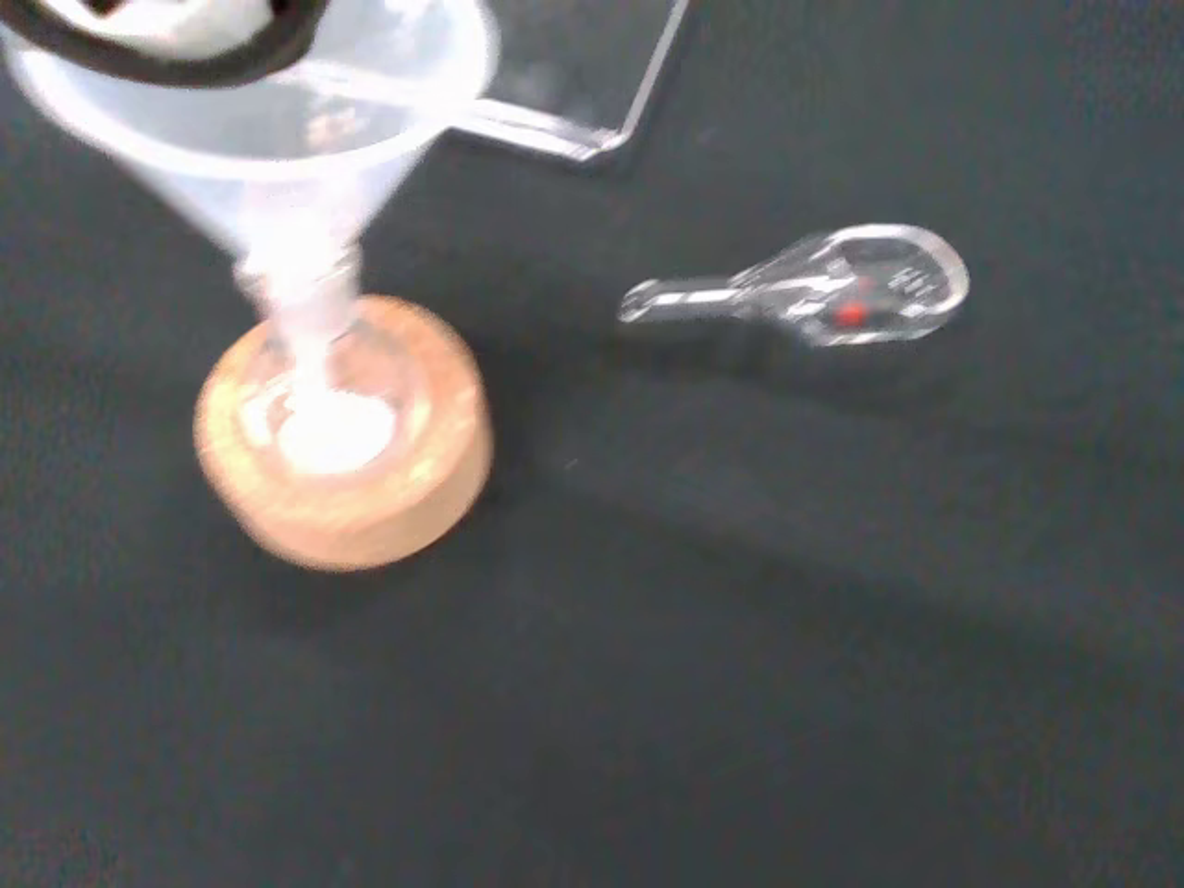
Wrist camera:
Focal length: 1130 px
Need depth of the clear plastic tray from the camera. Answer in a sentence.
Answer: That's 16.9 inches.
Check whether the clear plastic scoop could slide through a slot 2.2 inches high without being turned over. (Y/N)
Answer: Y
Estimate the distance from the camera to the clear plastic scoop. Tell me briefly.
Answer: Around 14.3 inches.
